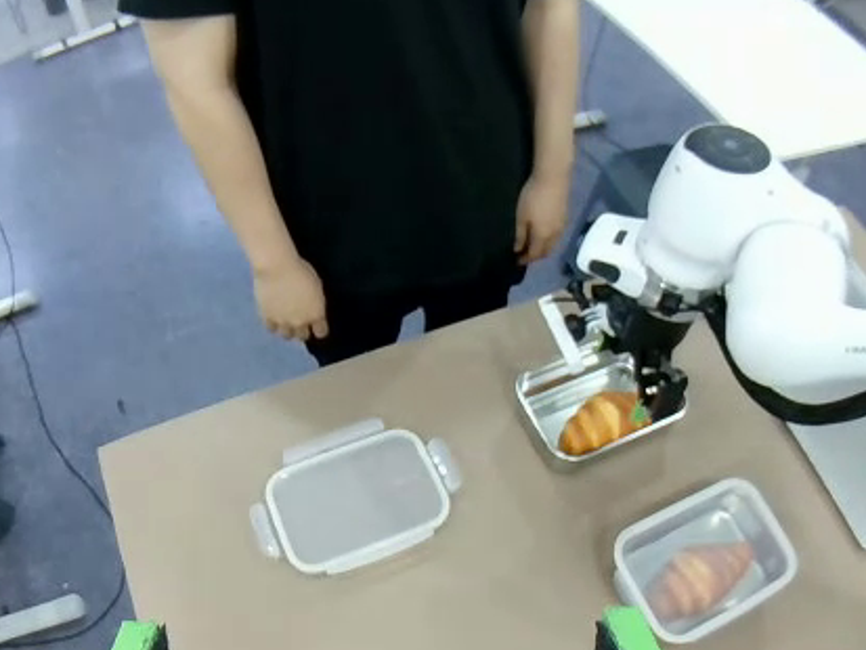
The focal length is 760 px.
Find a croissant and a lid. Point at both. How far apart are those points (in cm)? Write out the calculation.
Croissant: at (699, 579), depth ≈ 77.3 cm
Lid: at (349, 506), depth ≈ 83.2 cm
Difference in the image plane ≈ 39.2 cm
Depth difference = 83.2 − 77.3 = 5.9 cm
Total distance = √(difference in the image plane² + depth difference²) = √(39.2² + 5.9²) = 39.6 cm
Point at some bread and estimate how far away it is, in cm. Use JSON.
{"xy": [615, 414], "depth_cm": 82.4}
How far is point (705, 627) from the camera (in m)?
0.705
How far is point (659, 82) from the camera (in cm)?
260.7
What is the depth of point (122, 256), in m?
2.220
